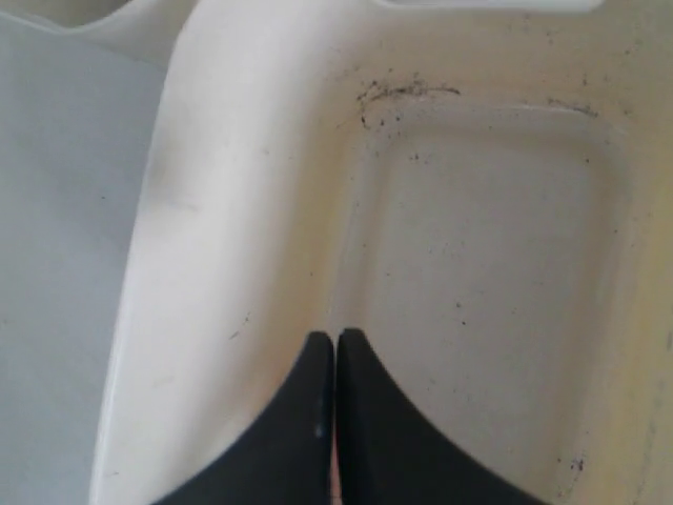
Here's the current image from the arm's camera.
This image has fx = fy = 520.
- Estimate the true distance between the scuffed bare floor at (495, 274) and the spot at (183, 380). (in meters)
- 0.156 m
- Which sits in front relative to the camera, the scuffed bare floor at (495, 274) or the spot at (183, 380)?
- The spot at (183, 380)
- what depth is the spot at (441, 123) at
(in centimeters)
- 27.8 cm
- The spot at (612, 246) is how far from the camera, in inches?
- 9.6 in
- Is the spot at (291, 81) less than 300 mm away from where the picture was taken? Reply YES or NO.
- YES
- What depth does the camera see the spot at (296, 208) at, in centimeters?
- 26.2 cm
